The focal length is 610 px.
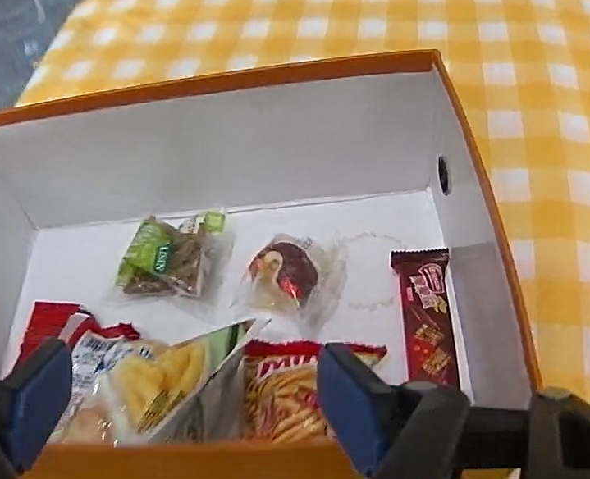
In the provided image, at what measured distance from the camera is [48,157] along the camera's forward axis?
14.68 inches

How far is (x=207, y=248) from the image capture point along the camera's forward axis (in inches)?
14.62

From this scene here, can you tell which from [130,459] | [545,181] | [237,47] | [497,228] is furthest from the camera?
[237,47]

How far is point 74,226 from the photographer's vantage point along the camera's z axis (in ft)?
1.400

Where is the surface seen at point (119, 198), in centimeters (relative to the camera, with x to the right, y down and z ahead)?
(-11.9, -2.7, 40.7)

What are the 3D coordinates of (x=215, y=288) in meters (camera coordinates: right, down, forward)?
(-0.050, 0.031, 0.384)

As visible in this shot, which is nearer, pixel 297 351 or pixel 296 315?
pixel 297 351

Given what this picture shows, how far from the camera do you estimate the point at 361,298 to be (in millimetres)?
367

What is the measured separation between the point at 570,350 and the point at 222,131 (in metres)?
0.243

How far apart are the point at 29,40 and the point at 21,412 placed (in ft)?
5.184

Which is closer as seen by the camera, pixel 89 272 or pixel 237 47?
pixel 89 272

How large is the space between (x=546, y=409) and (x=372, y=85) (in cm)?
27.7

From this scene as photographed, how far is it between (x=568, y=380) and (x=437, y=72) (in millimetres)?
184

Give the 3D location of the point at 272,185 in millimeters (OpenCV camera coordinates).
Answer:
(-15, -35, 403)

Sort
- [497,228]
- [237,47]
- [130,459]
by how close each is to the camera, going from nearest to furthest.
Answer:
1. [130,459]
2. [497,228]
3. [237,47]

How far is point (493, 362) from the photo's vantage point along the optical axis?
26.9 centimetres

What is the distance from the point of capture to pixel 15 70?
1349 mm

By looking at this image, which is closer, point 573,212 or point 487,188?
point 487,188

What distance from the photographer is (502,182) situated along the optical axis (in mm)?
408

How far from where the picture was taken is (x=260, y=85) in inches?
13.31

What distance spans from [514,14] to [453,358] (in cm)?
36.4

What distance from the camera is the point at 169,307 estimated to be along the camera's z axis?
0.379 metres

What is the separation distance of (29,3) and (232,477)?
172.4 cm
